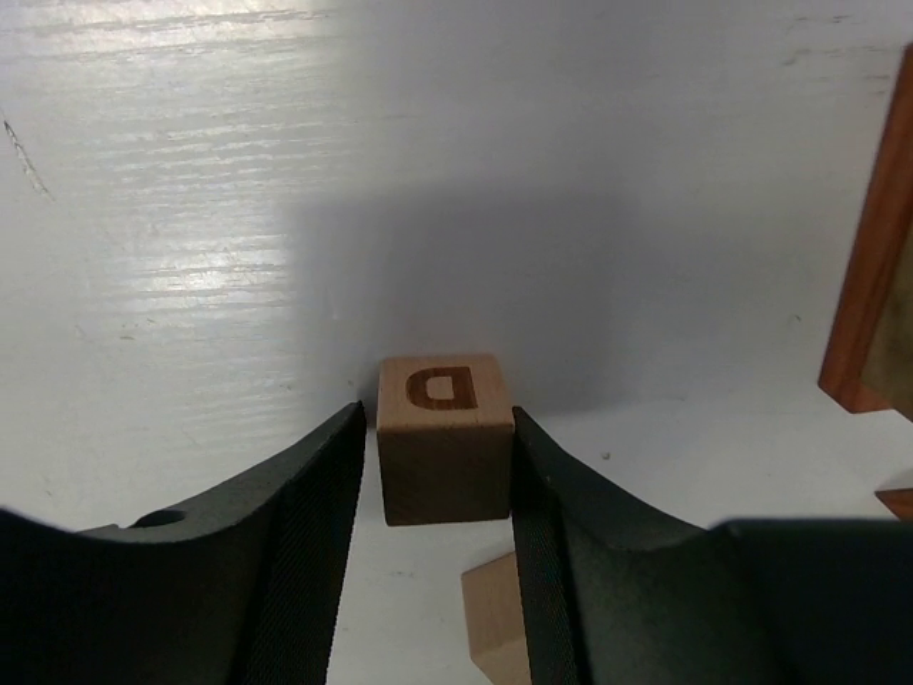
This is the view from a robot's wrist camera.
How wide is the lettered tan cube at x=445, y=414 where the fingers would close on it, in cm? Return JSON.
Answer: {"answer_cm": 2.9}
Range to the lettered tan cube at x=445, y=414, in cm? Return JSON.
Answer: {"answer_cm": 12.4}
